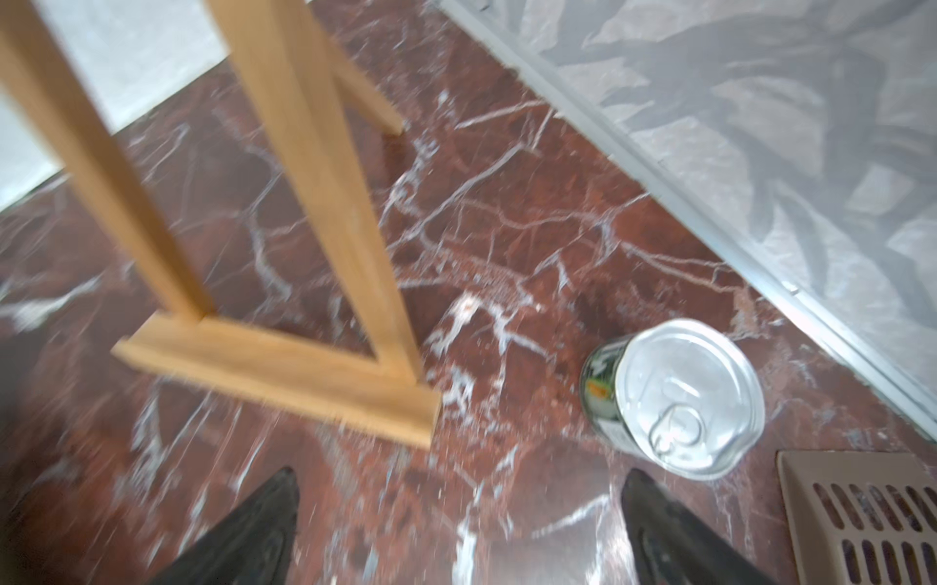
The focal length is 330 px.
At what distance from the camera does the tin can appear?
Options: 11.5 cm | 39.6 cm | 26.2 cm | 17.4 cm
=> 17.4 cm
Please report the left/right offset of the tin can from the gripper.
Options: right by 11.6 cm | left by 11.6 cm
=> right by 11.6 cm
